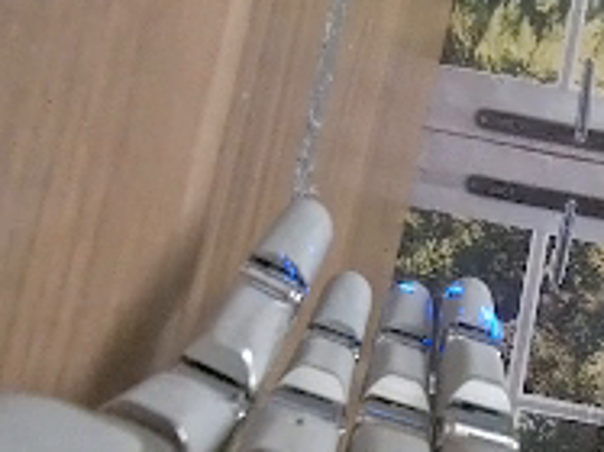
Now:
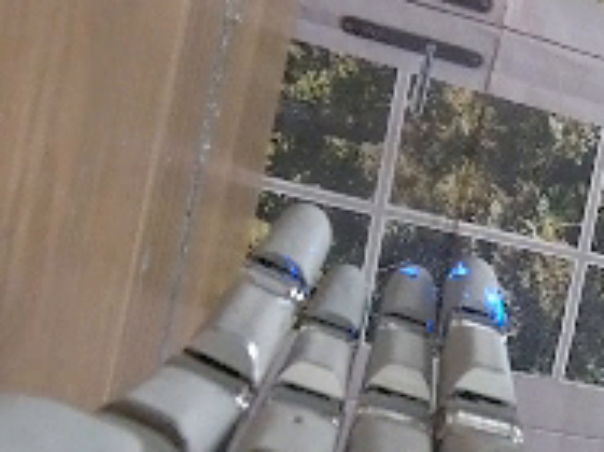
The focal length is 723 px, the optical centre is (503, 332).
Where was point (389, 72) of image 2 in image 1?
[521, 235]
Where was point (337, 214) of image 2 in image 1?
hidden
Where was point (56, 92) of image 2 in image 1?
out of view
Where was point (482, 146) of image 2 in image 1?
out of view
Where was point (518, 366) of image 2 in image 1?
out of view
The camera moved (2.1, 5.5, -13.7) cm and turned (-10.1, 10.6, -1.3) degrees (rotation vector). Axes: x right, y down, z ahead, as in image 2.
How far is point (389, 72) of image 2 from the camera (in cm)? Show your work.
Same point in image 1: (521, 235)
Lens distortion: small, but non-square pixels can throw off triangulation
Depth by eye ≈ 64.0 cm
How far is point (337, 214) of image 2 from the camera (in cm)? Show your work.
Same point in image 1: hidden, so can't triangulate
Depth by eye ≈ 64.9 cm
